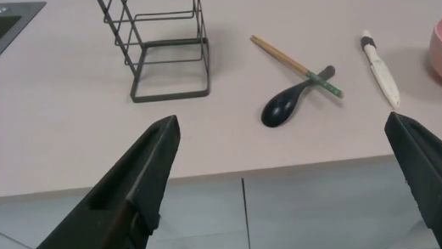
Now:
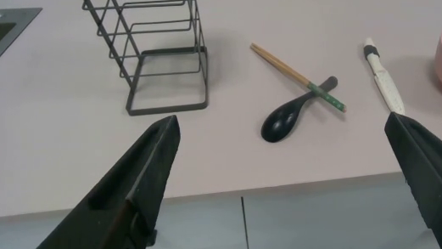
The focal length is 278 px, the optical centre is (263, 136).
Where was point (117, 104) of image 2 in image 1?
[122, 92]
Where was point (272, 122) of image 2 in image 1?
[272, 108]
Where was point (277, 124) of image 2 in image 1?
[277, 110]
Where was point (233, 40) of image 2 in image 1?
[234, 32]
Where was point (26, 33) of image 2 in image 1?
[32, 25]
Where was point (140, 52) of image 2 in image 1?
[143, 42]
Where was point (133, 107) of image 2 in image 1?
[137, 94]
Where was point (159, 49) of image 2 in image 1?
[162, 40]
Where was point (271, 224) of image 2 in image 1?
[271, 210]
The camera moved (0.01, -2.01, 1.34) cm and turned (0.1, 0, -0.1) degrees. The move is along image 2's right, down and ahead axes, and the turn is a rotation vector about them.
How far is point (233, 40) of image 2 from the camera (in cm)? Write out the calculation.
In image 1: (234, 32)
Lens distortion: small
Corrected for the turn = (234, 32) rotated by (-0.1, 0, 0.1) degrees = (234, 33)
Shift in y = 33 - 40 = -7 px, too small to triangulate
Estimated depth ≈ 52.4 cm
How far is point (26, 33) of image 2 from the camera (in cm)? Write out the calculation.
In image 1: (32, 25)
Lens distortion: small
Corrected for the turn = (32, 25) rotated by (-0.1, 0, 0.1) degrees = (32, 25)
Shift in y = 25 - 33 = -8 px, too small to triangulate
Estimated depth ≈ 52.3 cm
